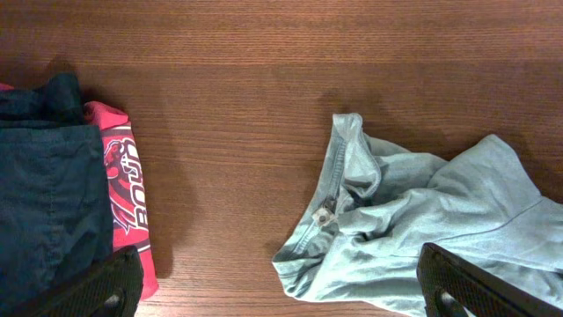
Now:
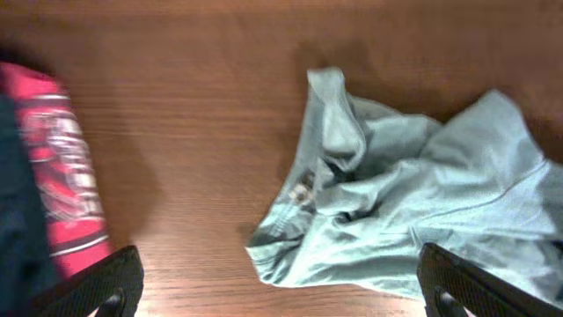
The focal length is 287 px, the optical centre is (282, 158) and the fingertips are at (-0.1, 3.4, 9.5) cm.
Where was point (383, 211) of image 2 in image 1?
[396, 232]
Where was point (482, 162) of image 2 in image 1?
[483, 194]
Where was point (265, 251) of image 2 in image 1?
[289, 266]
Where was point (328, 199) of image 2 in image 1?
[349, 220]
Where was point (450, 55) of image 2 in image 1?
[452, 104]
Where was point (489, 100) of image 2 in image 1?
[488, 142]
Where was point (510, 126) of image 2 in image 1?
[508, 164]
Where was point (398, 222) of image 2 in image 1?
[409, 243]
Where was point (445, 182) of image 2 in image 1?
[450, 209]
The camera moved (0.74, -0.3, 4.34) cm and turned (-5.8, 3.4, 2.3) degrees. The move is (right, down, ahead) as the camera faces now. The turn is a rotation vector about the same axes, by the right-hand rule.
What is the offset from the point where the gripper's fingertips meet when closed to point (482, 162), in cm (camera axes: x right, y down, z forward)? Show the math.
Match in image 1: (483, 194)
Lens distortion: small
With the camera's turn undone = (483, 194) rotated by (5.8, -3.4, -2.3) degrees = (458, 157)
Parallax in x = 458 - 482 = -24 px
Pixels from centre = 458 - 282 = 176 px
Depth = (focal length * move right - pixels from centre * move ahead) / parallax = (287 * 0.74 - 176 * 4.34) / (-24) = (212.38 - 763.84) / (-24) = -551.46 / (-24) = 23.0 cm
Right of the camera ~ 16.3 cm
Down from the camera ~ 0.3 cm
From the fingertips = (right, down, depth) - fingertips = (16.3, 0.3, 23.0) - (-0.1, 3.4, 9.5) = (16.4, -3.1, 13.5) cm
Would the fingertips close on that exact spot? no
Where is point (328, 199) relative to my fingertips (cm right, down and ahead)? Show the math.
Match in image 1: (349, 220)
Lens distortion: small, but the parallax is too slight for a reliable depth
Depth ~ 21.7 cm
Right of the camera = (x - centre x) * depth / focal length = (328 - 282) * 21.7 / 287 = 3.5 cm
Down from the camera = (y - centre y) * depth / focal length = (199 - 158) * 21.7 / 287 = 3.1 cm
From the fingertips = (right, down, depth) - fingertips = (3.5, 3.1, 21.7) - (-0.1, 3.4, 9.5) = (3.6, -0.3, 12.2) cm
Would the fingertips close on that exact spot? no
